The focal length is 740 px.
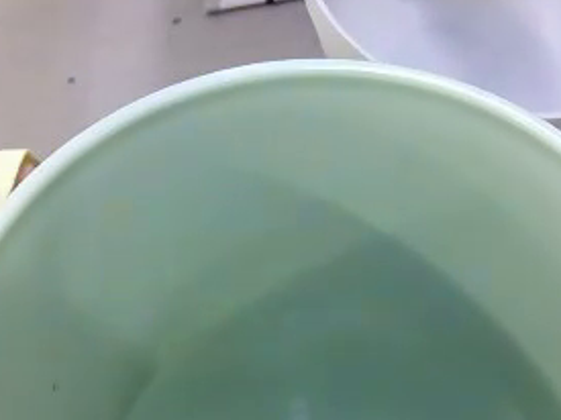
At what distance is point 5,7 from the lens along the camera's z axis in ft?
7.467

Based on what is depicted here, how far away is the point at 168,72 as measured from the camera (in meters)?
1.939

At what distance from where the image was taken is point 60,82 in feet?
6.562

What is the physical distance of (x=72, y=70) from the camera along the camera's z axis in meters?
2.019

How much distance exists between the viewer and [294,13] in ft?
6.513

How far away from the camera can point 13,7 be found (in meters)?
2.260

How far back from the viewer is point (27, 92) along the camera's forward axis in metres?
2.004
